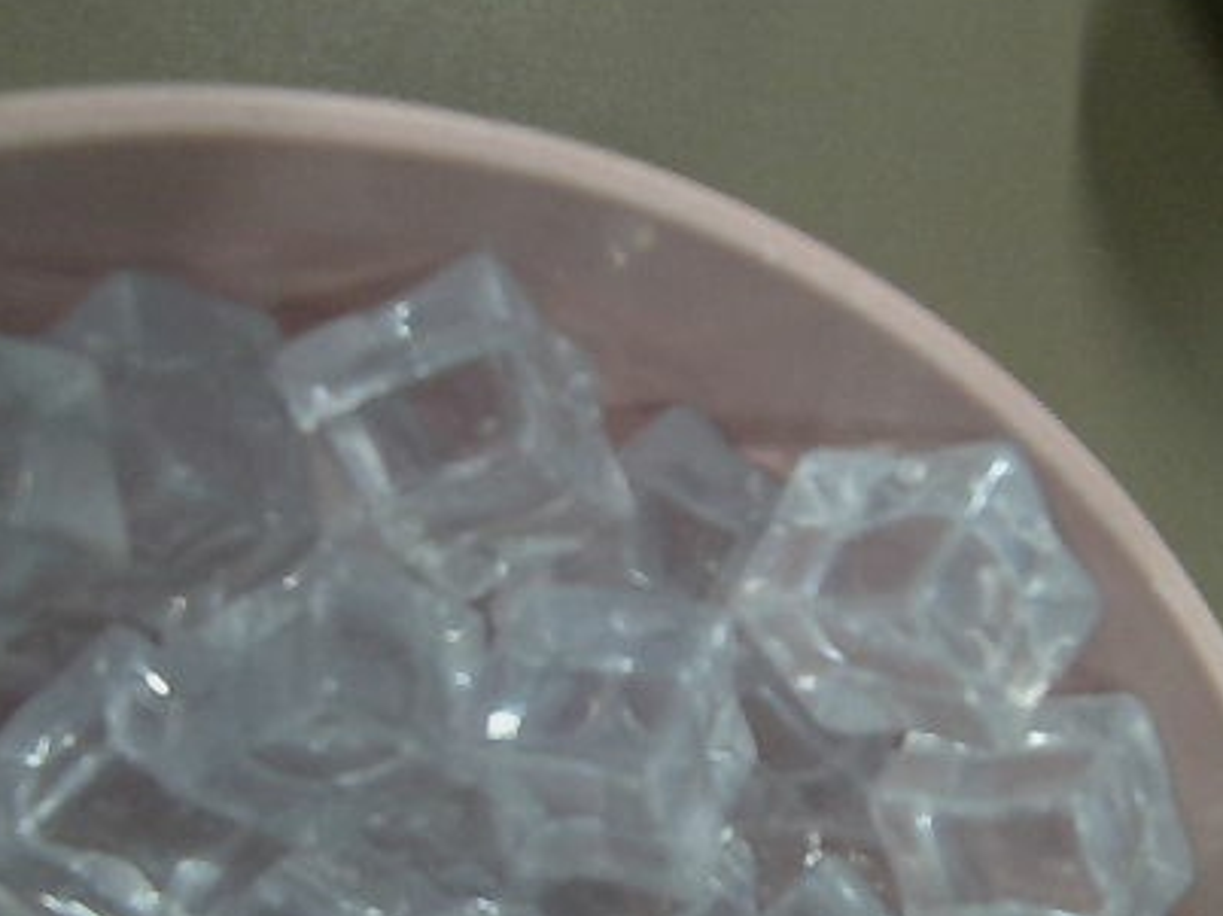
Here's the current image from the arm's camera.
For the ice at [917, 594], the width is 33 millimeters.
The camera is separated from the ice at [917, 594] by 127 millimeters.
